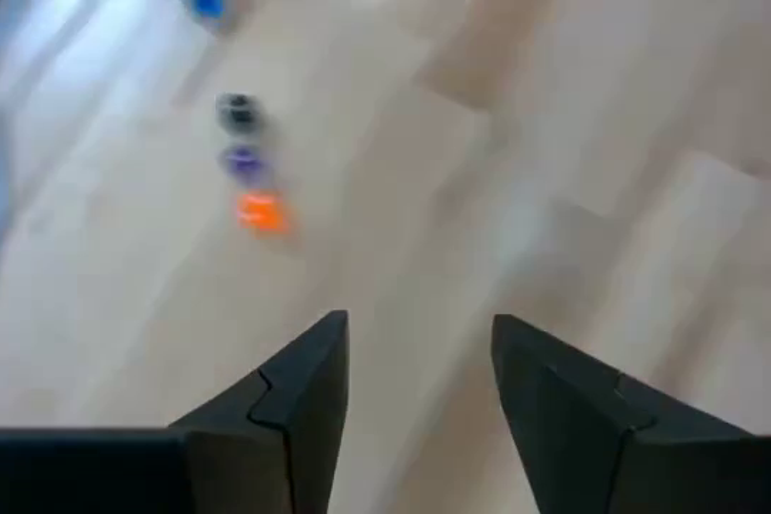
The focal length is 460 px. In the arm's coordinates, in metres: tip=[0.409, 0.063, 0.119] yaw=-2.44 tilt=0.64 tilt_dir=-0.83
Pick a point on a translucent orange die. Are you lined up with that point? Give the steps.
Translucent orange die: at (261, 213)
Going straight down, the gripper lands at: (408, 369)
Error right in the image ≈ -0.069 m
Error up in the image ≈ 0.072 m
Image right, in the arm's axes = (cos(yaw), sin(yaw)) = (cos(-2.44), sin(-2.44)) = (-0.764, -0.645)
Image up, in the arm's axes = (-sin(yaw), cos(yaw)) = (0.645, -0.764)
Move = error right × image right + error up × image up = -0.069 × (-0.764, -0.645) + 0.072 × (0.645, -0.764) = (0.099, -0.011) m
Goal = tip + move = (0.409, 0.063) + (0.099, -0.011) = (0.508, 0.052) m
Length of the move = √(0.099² + (-0.011)²) = 0.100 m
Lined up (within 0.02 m)? 0.100 ≥ 0.02, so no
